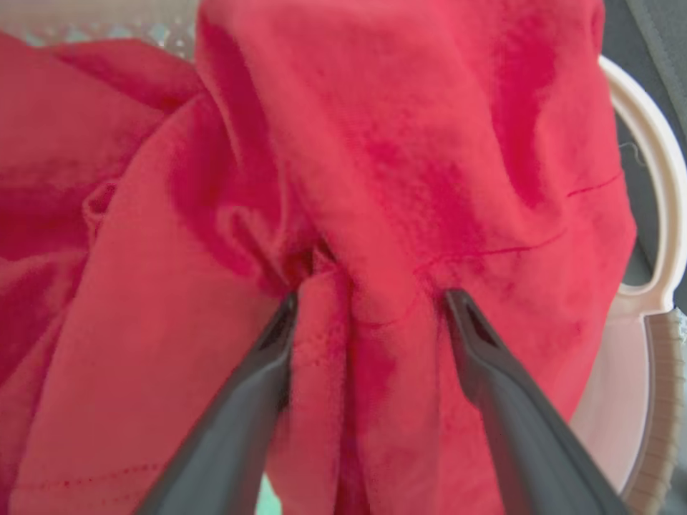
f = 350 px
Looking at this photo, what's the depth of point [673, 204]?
112 millimetres.
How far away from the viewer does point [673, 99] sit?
245 millimetres.
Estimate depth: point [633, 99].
114 millimetres.
